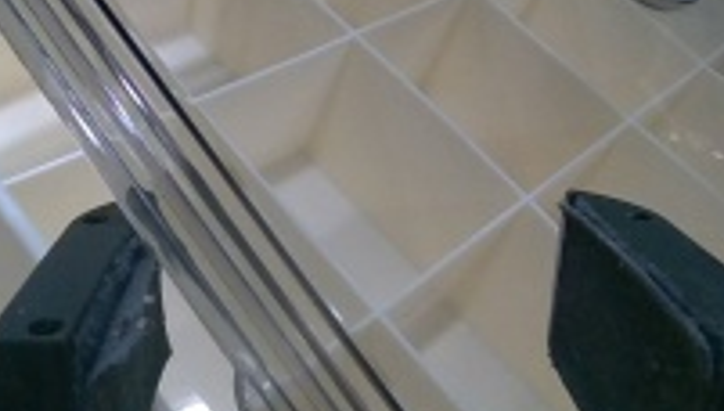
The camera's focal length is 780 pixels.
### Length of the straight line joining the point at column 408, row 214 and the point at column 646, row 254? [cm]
Roughly 13.8 centimeters in a straight line.

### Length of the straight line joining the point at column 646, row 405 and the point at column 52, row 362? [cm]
Roughly 5.8 centimeters in a straight line.

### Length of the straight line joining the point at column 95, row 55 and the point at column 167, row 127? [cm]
Roughly 1.3 centimeters in a straight line.

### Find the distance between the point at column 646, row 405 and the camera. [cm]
The point at column 646, row 405 sits about 8.2 centimeters away.

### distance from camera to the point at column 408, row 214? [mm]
Approximately 224 millimeters.

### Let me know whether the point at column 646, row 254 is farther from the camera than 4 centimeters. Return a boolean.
True

